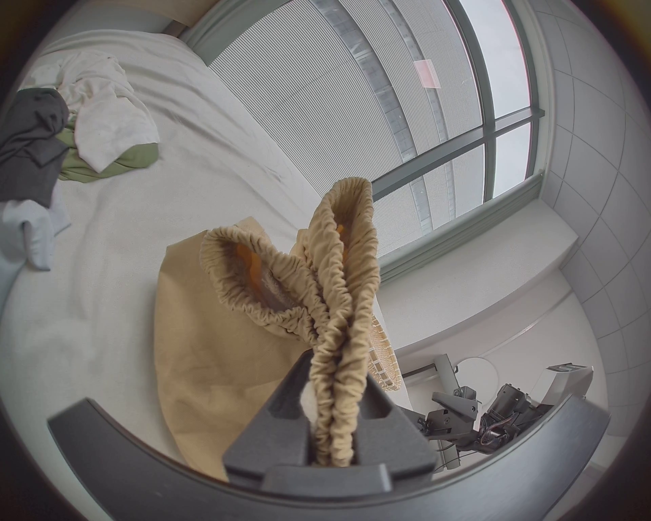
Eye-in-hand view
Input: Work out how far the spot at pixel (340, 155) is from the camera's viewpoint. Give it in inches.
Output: around 44 inches
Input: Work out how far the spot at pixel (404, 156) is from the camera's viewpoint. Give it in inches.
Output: around 47 inches
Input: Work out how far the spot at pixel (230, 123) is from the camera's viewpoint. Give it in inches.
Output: around 18 inches
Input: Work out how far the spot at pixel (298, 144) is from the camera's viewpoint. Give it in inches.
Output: around 39 inches
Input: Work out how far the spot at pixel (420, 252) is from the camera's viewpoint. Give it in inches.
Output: around 67 inches
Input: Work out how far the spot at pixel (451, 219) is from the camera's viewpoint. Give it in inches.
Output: around 62 inches
